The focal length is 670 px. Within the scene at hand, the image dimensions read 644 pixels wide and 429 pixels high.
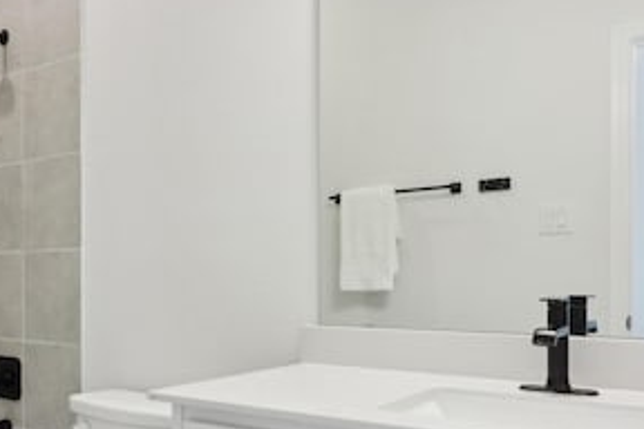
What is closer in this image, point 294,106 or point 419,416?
point 419,416

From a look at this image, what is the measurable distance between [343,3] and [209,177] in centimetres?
59

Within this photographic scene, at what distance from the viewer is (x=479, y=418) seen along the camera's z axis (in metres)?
1.30

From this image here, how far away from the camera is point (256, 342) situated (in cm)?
180

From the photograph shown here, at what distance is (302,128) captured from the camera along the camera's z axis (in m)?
1.79

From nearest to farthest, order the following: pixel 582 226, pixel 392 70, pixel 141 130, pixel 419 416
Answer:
pixel 419 416, pixel 582 226, pixel 392 70, pixel 141 130

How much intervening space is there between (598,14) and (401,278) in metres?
0.68

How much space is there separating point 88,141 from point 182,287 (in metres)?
0.63

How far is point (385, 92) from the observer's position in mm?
1698

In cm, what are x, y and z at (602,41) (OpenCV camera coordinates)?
(56, -34, 146)

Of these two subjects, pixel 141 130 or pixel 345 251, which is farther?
pixel 141 130

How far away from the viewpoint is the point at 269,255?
1806 millimetres

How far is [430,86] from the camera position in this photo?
164 centimetres

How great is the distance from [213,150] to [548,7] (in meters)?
0.92

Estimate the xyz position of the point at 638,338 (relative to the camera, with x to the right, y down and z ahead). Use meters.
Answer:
(0.62, 0.25, 1.34)

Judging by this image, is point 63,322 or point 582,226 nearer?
point 582,226

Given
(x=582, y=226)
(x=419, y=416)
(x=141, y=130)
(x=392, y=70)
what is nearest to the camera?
(x=419, y=416)

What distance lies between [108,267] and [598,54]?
1.49 metres

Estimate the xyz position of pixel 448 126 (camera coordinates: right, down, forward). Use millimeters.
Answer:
(284, -193, 1604)

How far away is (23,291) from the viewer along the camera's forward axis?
2312 millimetres

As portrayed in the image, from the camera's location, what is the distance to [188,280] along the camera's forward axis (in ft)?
6.36

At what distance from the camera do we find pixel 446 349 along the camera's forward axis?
151 cm

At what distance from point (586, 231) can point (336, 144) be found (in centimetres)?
63
